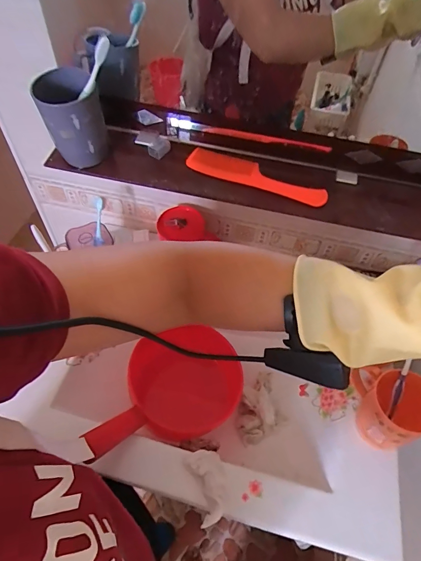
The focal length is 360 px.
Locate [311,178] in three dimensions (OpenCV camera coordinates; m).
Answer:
(0.157, -0.159, 0.553)

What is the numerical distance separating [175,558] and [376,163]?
1.246 m

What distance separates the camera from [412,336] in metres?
0.242

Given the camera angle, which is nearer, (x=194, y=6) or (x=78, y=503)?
(x=78, y=503)

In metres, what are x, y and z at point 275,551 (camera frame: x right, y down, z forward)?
(0.203, 0.850, 1.118)

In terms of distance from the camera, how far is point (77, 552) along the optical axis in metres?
0.220

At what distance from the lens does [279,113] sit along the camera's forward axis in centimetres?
119.3

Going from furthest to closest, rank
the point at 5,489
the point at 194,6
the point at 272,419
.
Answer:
the point at 194,6
the point at 272,419
the point at 5,489

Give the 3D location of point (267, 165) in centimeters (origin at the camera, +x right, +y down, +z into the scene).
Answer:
(8.9, -18.0, 55.9)

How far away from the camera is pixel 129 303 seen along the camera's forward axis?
0.869 feet

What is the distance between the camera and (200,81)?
3.612 ft

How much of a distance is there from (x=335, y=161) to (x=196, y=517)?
3.821 ft

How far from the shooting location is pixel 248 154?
553mm

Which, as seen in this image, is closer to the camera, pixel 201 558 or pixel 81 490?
pixel 81 490

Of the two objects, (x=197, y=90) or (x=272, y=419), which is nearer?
(x=272, y=419)

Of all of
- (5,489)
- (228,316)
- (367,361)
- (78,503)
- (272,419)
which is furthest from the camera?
(272,419)

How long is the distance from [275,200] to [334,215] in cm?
8.5

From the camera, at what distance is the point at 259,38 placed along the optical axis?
2.739ft

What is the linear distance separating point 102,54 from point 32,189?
415 millimetres

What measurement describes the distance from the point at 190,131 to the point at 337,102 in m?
1.803

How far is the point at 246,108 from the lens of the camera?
514mm

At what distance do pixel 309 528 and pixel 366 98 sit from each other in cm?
225.0

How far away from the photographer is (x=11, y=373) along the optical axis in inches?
8.54
